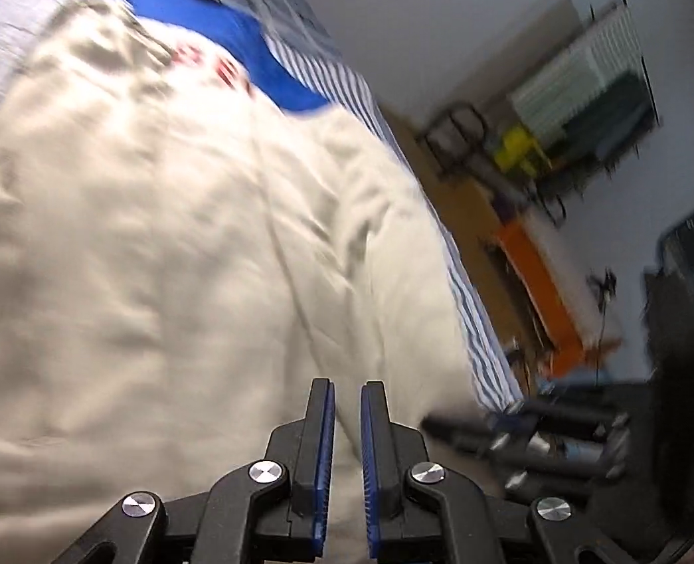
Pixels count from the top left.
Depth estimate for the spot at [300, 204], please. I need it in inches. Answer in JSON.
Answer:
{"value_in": 14.2}
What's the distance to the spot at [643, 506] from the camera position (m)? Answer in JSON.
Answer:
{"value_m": 0.126}
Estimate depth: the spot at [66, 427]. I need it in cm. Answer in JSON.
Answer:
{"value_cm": 14.5}
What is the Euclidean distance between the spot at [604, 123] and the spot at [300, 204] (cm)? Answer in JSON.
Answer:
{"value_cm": 248.7}
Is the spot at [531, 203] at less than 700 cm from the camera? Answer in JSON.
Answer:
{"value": true}
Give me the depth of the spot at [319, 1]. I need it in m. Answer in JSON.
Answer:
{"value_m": 1.617}
